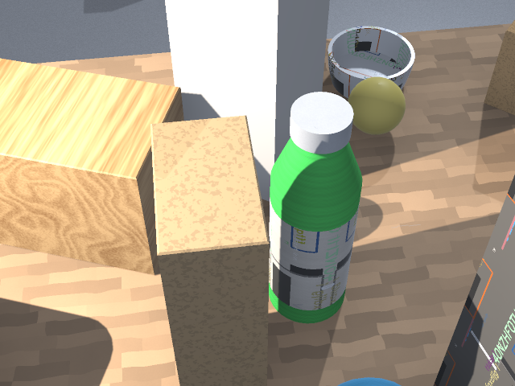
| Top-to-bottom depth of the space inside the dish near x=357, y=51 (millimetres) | 21 |
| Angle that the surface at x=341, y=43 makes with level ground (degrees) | 84 |
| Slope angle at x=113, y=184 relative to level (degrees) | 90 |
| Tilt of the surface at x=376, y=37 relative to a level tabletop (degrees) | 83 |
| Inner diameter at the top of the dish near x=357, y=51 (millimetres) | 62 |
